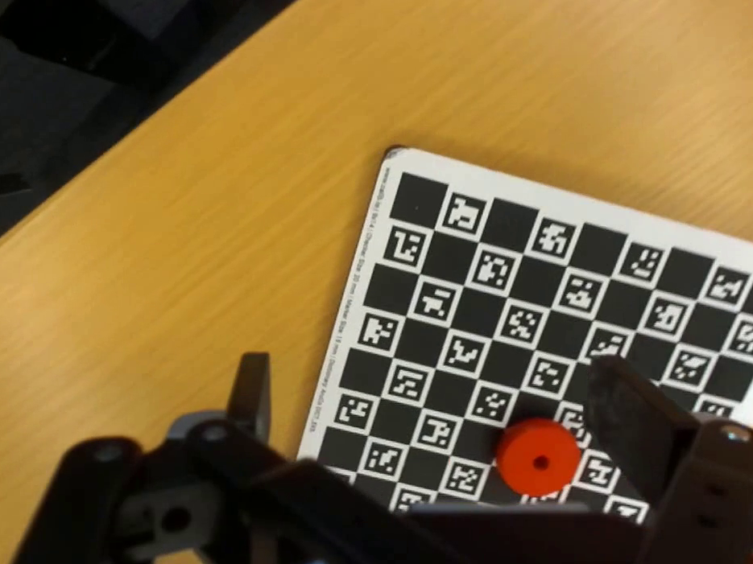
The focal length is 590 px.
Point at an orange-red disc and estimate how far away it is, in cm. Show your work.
Pixel: (536, 453)
Edge pixels: (499, 471), (576, 442)
Span in pixels = √((576 − 499)² + (471 − 442)²) = 82 px
True span ≈ 3.7 cm
Depth = focal length × true span ÷ span in pixels = 590 × 3.7 ÷ 82 = 26.6 cm
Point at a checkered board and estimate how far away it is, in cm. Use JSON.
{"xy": [519, 278], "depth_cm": 25.6}
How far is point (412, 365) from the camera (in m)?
0.266
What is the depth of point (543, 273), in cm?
25.5
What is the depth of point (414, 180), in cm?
24.5
